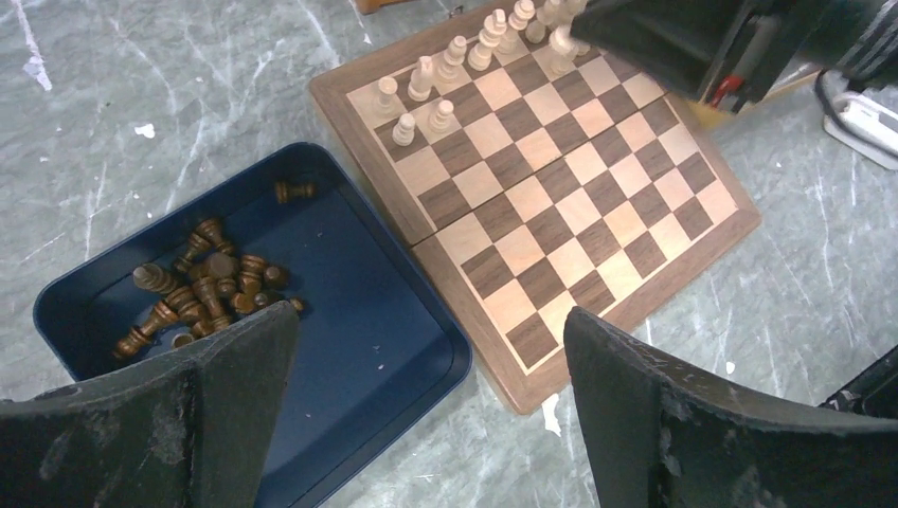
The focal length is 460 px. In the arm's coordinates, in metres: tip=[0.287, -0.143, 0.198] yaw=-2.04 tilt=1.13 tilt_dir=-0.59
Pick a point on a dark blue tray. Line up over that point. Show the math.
Dark blue tray: pixel (384, 348)
Going straight down, the gripper lands at: (376, 339)
Gap right in the picture ~ 0.007 m
Gap up in the picture ~ -0.007 m
Picture right, in the arm's axes = (cos(yaw), sin(yaw)) = (cos(-2.04), sin(-2.04)) = (-0.452, -0.892)
Picture up, in the arm's axes = (-sin(yaw), cos(yaw)) = (0.892, -0.452)
Move = gap right * picture right + gap up * picture up = 0.007 * (-0.452, -0.892) + (-0.007) * (0.892, -0.452) = (-0.009, -0.003) m
Target = tip + move = (0.287, -0.143) + (-0.009, -0.003) = (0.278, -0.146) m
Length of the move = sqrt((-0.009)**2 + (-0.003)**2) = 0.009 m
Lined up already (within 0.02 m)? 0.009 < 0.02, so yes
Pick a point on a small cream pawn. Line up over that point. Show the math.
Small cream pawn: pixel (441, 115)
Going straight down, the gripper lands at: (376, 339)
Gap right in the picture ~ 0.036 m
Gap up in the picture ~ 0.157 m
Picture right, in the arm's axes = (cos(yaw), sin(yaw)) = (cos(-2.04), sin(-2.04)) = (-0.452, -0.892)
Picture up, in the arm's axes = (-sin(yaw), cos(yaw)) = (0.892, -0.452)
Move = gap right * picture right + gap up * picture up = 0.036 * (-0.452, -0.892) + 0.157 * (0.892, -0.452) = (0.124, -0.103) m
Target = tip + move = (0.287, -0.143) + (0.124, -0.103) = (0.411, -0.246) m
Length of the move = sqrt(0.124**2 + (-0.103)**2) = 0.161 m
Lined up already (within 0.02 m)? 0.161 >= 0.02, so no
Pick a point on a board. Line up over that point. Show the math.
Board: pixel (569, 203)
Going straight down, the gripper lands at: (376, 339)
Gap right in the picture ~ 0.144 m
Gap up in the picture ~ 0.107 m
Picture right, in the arm's axes = (cos(yaw), sin(yaw)) = (cos(-2.04), sin(-2.04)) = (-0.452, -0.892)
Picture up, in the arm's axes = (-sin(yaw), cos(yaw)) = (0.892, -0.452)
Move = gap right * picture right + gap up * picture up = 0.144 * (-0.452, -0.892) + 0.107 * (0.892, -0.452) = (0.030, -0.177) m
Target = tip + move = (0.287, -0.143) + (0.030, -0.177) = (0.317, -0.320) m
Length of the move = sqrt(0.030**2 + (-0.177)**2) = 0.180 m
Lined up already (within 0.02 m)? 0.180 >= 0.02, so no
